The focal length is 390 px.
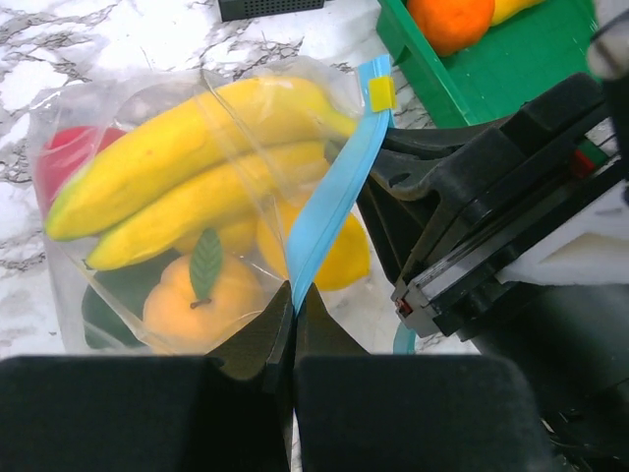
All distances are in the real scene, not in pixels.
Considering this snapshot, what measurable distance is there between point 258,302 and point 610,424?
6.83 inches

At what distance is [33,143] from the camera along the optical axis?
32.6 cm

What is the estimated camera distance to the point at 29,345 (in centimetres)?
31.1

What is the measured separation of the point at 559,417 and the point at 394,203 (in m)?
0.094

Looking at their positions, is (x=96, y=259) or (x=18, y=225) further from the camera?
(x=18, y=225)

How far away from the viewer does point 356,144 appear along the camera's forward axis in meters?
0.159

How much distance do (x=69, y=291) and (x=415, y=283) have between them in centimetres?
31.5

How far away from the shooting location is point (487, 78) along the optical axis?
1.261 feet

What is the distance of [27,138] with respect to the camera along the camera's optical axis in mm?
329

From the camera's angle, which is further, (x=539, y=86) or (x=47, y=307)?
(x=539, y=86)

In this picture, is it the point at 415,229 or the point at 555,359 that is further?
the point at 415,229

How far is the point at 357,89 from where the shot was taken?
179 mm

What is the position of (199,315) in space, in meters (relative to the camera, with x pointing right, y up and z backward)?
(-0.068, -0.043, -0.220)

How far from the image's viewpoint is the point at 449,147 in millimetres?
134

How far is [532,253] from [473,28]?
1.030 ft

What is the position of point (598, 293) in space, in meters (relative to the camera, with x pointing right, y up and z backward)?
(0.073, -0.014, -0.099)

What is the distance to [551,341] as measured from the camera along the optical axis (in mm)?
104
